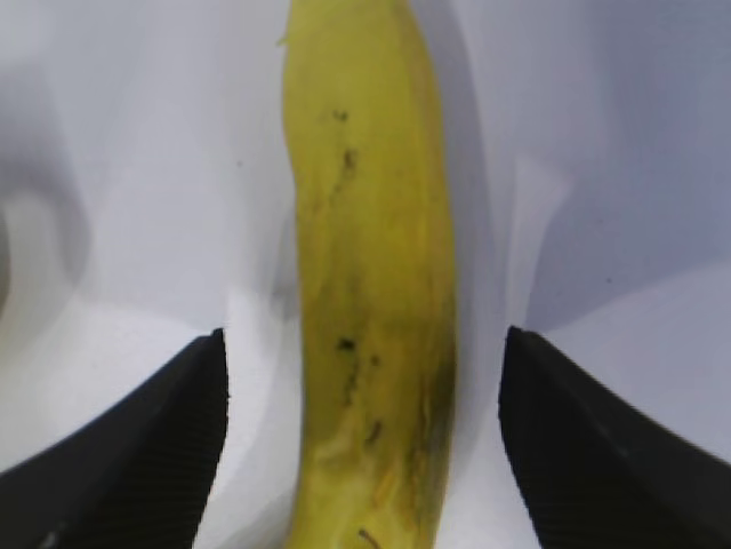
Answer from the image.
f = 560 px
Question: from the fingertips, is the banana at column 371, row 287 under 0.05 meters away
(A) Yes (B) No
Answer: (A)

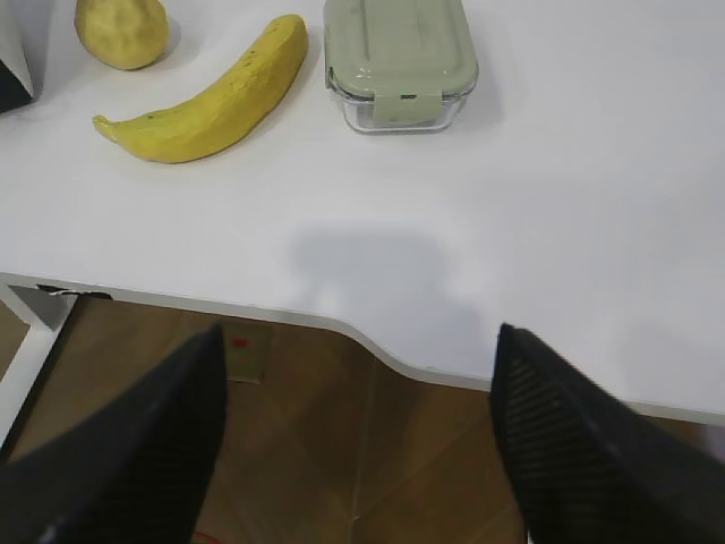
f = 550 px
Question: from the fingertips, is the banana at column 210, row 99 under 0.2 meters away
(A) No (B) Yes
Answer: (A)

